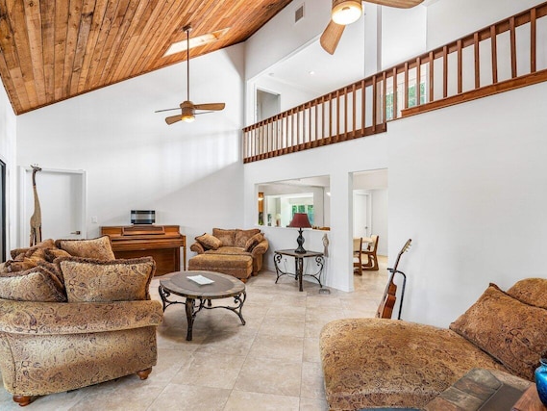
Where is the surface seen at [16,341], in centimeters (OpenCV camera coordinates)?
(-172, 91, 203)

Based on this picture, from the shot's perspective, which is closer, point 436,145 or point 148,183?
point 436,145

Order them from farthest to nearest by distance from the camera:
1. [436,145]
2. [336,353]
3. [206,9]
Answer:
[206,9]
[436,145]
[336,353]

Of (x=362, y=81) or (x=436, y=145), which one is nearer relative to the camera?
(x=436, y=145)

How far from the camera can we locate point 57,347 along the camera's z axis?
2.09 metres

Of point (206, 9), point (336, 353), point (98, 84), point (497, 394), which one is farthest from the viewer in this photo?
point (98, 84)

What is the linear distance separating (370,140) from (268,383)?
366 centimetres

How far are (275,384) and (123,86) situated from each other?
6048 mm

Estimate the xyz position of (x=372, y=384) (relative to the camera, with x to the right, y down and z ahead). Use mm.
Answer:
(572, 1036, 1805)

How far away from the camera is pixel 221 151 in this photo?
288 inches

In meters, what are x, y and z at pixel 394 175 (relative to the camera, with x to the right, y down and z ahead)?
(1.44, -0.35, 3.72)

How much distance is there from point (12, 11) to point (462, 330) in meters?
4.23

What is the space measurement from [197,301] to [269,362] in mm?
2192

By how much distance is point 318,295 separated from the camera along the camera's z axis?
16.0ft

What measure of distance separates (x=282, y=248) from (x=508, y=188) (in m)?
4.23

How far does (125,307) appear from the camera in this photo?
223cm

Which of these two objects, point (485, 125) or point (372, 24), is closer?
point (485, 125)

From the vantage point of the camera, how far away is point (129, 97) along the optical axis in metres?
6.14

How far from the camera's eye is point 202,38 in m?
6.19

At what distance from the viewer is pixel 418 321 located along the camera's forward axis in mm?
3458

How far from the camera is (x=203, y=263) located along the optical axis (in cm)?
556

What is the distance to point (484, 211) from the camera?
2973 millimetres

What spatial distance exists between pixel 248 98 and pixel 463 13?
15.1ft
